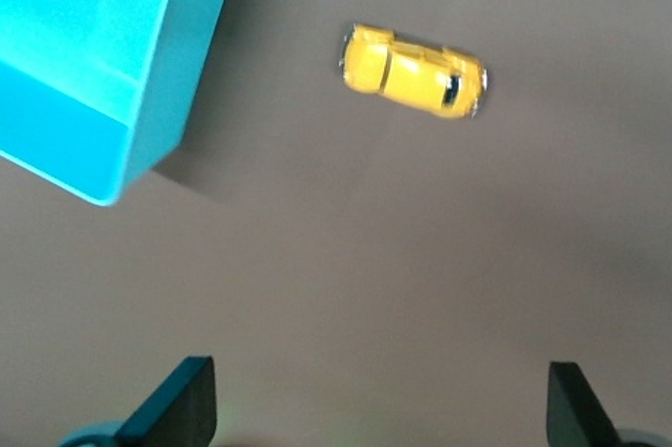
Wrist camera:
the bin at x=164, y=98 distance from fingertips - 0.332 m
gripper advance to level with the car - 0.253 m
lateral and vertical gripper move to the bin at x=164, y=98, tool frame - 0.178 m left and 0.099 m up
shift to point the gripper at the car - 0.008 m right and 0.116 m up
